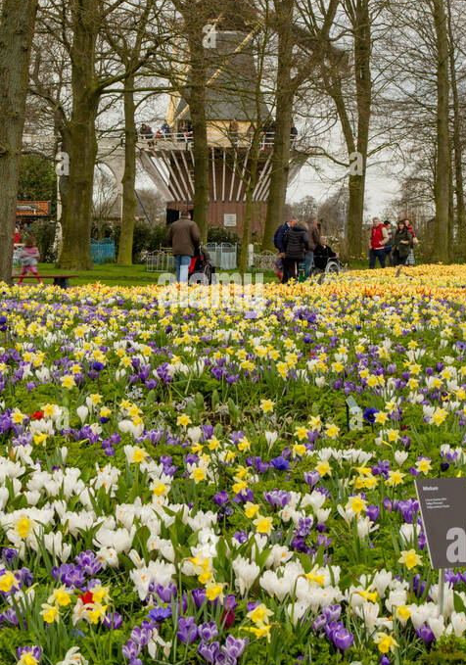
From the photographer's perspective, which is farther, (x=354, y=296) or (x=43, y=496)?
(x=354, y=296)

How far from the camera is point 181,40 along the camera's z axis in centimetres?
1822

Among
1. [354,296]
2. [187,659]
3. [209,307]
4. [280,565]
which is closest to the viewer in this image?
[187,659]

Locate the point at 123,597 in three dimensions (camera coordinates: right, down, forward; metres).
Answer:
(-0.38, 0.92, 3.51)

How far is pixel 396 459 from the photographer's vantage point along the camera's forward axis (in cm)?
484

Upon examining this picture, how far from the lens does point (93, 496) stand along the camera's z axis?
4254 millimetres

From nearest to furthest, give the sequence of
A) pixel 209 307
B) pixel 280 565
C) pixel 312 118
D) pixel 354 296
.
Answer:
1. pixel 280 565
2. pixel 209 307
3. pixel 354 296
4. pixel 312 118

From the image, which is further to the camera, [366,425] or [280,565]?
[366,425]

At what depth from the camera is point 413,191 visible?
43869 millimetres

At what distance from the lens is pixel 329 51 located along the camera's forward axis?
1053 inches

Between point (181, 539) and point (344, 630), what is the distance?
936 mm

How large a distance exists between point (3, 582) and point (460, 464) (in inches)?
102

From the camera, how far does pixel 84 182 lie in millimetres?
23294

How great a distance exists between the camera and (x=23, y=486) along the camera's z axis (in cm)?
459

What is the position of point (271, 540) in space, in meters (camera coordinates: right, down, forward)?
(0.15, 0.81, 3.96)

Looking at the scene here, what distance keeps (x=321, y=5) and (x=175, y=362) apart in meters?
22.2

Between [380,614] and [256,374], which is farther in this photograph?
[256,374]

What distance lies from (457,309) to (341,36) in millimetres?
16196

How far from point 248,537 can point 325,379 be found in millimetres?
2877

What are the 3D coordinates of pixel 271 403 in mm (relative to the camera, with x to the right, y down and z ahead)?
(214, 396, 5633)

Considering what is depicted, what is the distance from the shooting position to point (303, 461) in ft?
16.5

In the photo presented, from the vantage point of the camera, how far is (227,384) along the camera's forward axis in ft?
22.0

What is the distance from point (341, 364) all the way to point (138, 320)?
2896mm
